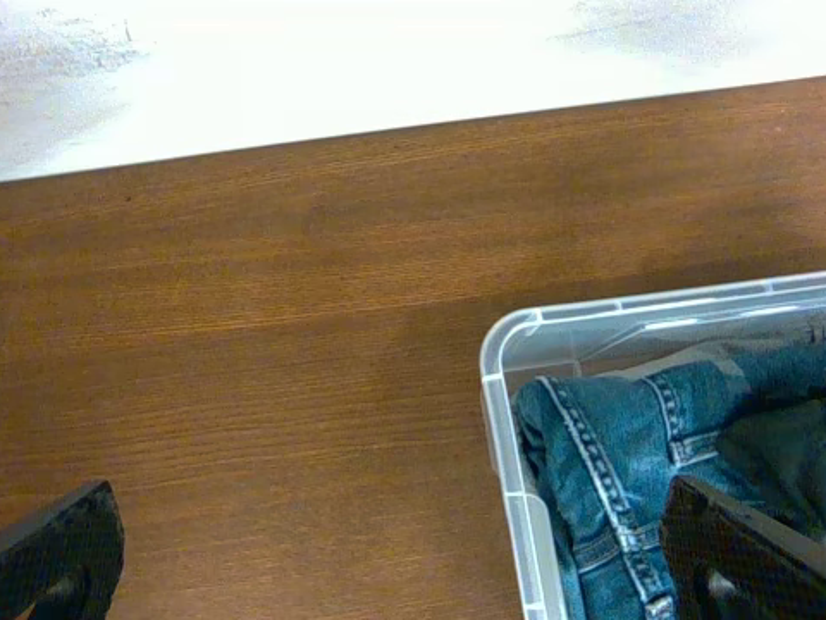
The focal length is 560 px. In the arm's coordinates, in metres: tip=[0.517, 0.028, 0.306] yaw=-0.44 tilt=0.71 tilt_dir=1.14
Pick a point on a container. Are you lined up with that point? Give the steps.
Container: at (584, 338)
Spot straight below the gripper: (392, 467)
Gap right in the picture ≈ 0.114 m
Gap up in the picture ≈ 0.077 m
Picture right, in the arm's axes = (cos(yaw), sin(yaw)) = (cos(-0.44), sin(-0.44)) = (0.905, -0.426)
Picture up, in the arm's axes = (-sin(yaw), cos(yaw)) = (0.426, 0.905)
Move = gap right × picture right + gap up × picture up = 0.114 × (0.905, -0.426) + 0.077 × (0.426, 0.905) = (0.136, 0.021) m
Goal = tip + move = (0.517, 0.028) + (0.136, 0.021) = (0.653, 0.049) m
Distance to move = √(0.136² + 0.021²) = 0.138 m
Lined up (within 0.02 m)? 0.138 ≥ 0.02, so no
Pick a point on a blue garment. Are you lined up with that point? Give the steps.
Blue garment: at (618, 433)
Spot straight below the gripper: (392, 467)
Gap right in the picture ≈ 0.124 m
Gap up in the picture ≈ 0.022 m
Picture right, in the arm's axes = (cos(yaw), sin(yaw)) = (cos(-0.44), sin(-0.44)) = (0.905, -0.426)
Picture up, in the arm's axes = (-sin(yaw), cos(yaw)) = (0.426, 0.905)
Move = gap right × picture right + gap up × picture up = 0.124 × (0.905, -0.426) + 0.022 × (0.426, 0.905) = (0.122, -0.033) m
Goal = tip + move = (0.517, 0.028) + (0.122, -0.033) = (0.639, -0.005) m
Distance to move = √(0.122² + (-0.033)²) = 0.126 m
Lined up (within 0.02 m)? 0.126 ≥ 0.02, so no
